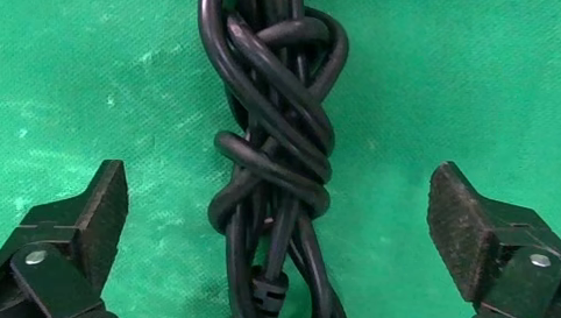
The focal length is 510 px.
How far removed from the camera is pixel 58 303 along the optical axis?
0.09 m

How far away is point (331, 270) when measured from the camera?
22.9 cm

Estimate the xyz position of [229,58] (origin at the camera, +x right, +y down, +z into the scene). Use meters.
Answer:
(-0.016, -0.032, 0.161)

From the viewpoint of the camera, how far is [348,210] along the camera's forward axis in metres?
0.22

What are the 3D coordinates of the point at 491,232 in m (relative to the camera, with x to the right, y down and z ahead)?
(0.051, 0.018, 0.127)

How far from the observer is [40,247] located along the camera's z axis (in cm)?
11.1

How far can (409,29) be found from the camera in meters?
0.20

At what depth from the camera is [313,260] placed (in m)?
0.20

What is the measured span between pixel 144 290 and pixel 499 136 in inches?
6.62

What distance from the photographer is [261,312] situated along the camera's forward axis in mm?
198

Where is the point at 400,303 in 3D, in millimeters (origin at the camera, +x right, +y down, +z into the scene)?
(54, 66, 235)

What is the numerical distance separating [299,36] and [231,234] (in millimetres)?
75

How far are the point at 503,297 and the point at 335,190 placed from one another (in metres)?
0.12

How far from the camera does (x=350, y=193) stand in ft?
0.72

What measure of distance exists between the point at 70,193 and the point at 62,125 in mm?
30

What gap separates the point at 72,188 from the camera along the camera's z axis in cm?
21.3

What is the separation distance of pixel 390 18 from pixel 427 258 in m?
0.11

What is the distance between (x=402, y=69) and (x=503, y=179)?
66mm
